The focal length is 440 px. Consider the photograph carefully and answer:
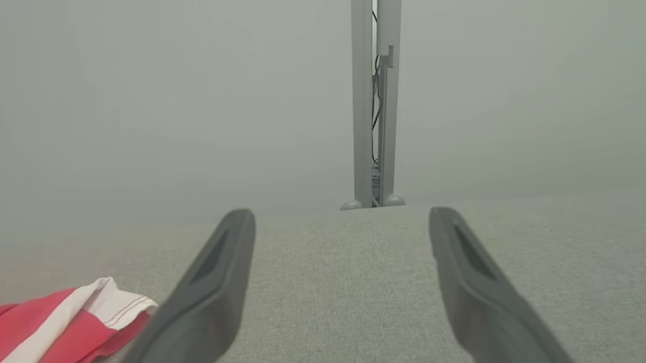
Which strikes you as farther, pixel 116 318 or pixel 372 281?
pixel 372 281

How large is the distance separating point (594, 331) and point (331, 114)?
49.4cm

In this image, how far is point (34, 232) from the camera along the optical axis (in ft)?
2.439

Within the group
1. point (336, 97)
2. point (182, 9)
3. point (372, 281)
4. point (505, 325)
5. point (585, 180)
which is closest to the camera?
point (505, 325)

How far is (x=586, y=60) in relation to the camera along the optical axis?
0.678m

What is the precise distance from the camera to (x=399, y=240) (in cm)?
39.0

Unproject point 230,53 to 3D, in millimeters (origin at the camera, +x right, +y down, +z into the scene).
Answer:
(-132, -186, 647)

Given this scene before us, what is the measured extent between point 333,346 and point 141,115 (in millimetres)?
529

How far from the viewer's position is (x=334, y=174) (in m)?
0.731

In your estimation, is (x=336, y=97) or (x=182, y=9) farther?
(x=336, y=97)

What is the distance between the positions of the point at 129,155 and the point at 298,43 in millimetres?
314

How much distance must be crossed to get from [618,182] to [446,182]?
1.054 feet

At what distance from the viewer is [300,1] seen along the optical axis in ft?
2.051

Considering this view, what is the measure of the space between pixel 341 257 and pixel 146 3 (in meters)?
0.470

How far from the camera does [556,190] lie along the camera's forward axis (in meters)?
0.769

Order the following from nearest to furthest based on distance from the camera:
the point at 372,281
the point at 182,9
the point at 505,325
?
the point at 505,325 → the point at 372,281 → the point at 182,9

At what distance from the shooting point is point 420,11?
0.649 metres

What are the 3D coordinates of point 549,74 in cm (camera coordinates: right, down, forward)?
(36.6, -17.3, 68.7)

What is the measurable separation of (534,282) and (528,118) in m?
0.474

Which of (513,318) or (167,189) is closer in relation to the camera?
(513,318)

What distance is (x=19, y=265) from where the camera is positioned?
0.409 m

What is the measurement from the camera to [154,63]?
0.648 metres

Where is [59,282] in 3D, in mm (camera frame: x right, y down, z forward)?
(-217, 84, 370)
